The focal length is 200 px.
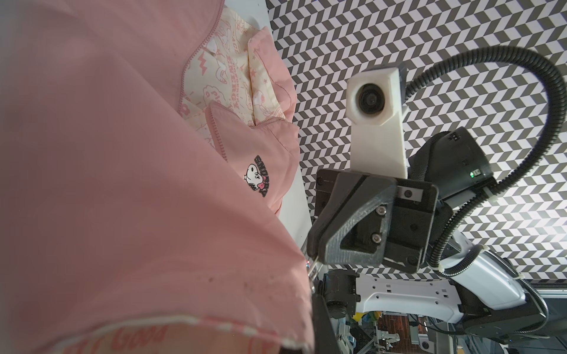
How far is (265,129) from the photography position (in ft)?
1.170

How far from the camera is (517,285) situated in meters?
0.294

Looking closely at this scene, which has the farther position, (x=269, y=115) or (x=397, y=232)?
(x=269, y=115)

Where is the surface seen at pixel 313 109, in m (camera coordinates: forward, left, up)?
(0.632, -0.034, 0.251)

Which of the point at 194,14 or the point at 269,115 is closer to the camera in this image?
the point at 194,14

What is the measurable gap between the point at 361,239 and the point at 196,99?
0.244 metres

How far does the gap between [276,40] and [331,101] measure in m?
0.242

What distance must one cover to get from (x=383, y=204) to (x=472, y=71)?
56.5 cm

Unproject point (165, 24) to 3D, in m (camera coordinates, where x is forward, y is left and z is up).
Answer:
(0.208, 0.146, 0.167)

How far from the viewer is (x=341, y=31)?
1.776 ft

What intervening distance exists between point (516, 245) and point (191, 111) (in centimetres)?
83.4

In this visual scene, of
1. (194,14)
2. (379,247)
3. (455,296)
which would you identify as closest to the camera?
(379,247)

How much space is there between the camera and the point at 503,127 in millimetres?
489

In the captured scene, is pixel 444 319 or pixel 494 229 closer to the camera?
pixel 444 319

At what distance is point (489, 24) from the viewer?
0.439 meters

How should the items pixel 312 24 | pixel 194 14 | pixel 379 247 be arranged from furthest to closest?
pixel 312 24
pixel 194 14
pixel 379 247

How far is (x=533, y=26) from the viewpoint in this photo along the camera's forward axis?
418mm

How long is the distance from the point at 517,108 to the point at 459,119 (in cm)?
11.3

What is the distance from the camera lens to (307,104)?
2.091 ft

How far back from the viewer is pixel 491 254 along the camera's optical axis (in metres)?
0.291

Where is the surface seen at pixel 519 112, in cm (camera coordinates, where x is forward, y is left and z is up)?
(47.0, -51.3, 18.6)

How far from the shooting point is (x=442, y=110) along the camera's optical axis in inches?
20.88

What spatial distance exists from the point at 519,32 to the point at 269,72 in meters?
0.543
